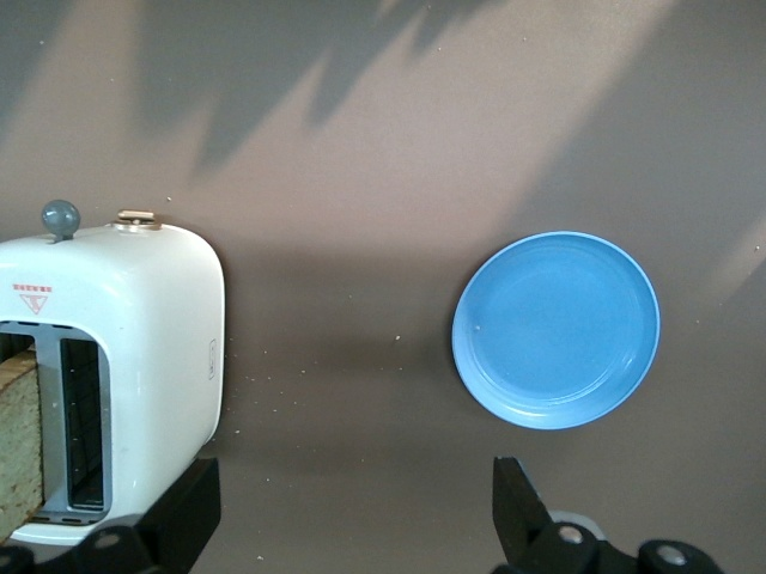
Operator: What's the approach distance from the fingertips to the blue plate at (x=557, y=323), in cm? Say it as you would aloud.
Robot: thirty centimetres
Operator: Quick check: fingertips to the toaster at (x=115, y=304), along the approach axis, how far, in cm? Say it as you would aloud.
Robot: fourteen centimetres
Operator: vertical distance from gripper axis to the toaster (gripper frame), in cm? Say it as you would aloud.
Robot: up: four centimetres
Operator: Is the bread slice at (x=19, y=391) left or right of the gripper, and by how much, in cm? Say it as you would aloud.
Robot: left: twenty-two centimetres
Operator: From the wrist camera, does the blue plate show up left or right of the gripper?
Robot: right
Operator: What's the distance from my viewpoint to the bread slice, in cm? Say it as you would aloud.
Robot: twenty-nine centimetres
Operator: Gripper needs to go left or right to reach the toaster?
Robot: left
